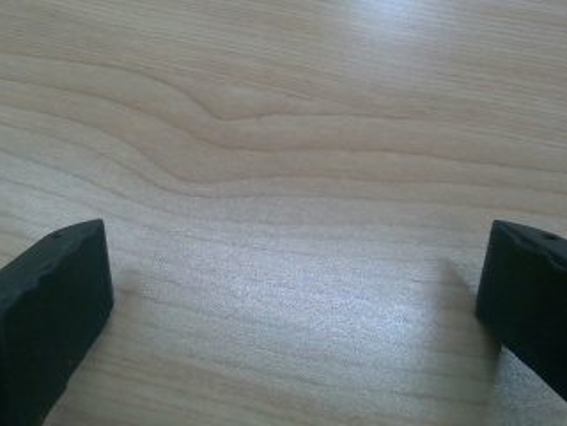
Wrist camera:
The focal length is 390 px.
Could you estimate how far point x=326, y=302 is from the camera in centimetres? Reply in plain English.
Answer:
10.2 centimetres or so.
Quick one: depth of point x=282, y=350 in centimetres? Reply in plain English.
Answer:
It's 9.6 centimetres away.
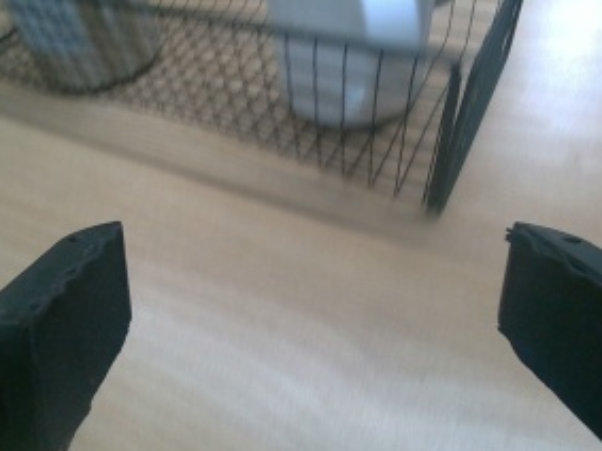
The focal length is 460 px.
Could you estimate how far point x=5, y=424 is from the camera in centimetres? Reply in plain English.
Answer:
6.2 centimetres or so.
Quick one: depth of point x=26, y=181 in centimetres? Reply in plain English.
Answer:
It's 25.4 centimetres away.
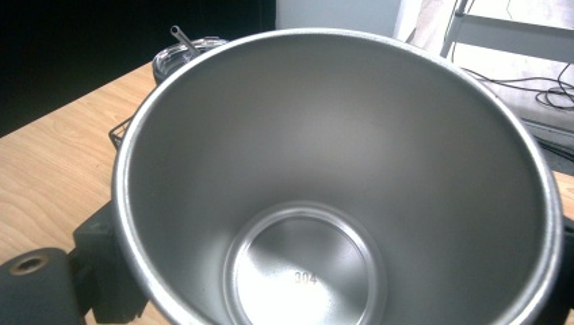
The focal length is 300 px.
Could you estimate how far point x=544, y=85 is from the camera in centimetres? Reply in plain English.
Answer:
177.6 centimetres or so.
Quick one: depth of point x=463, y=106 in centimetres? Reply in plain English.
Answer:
It's 8.6 centimetres away.
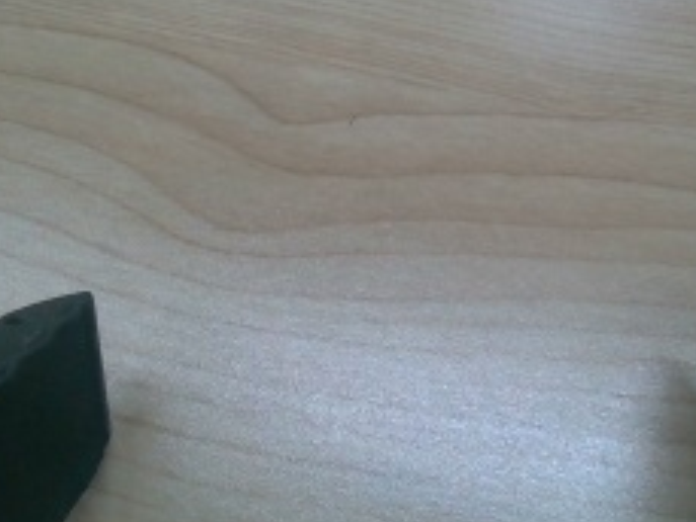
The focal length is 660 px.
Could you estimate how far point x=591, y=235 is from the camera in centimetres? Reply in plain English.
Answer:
11.6 centimetres or so.
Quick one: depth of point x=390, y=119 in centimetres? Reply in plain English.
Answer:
It's 12.9 centimetres away.
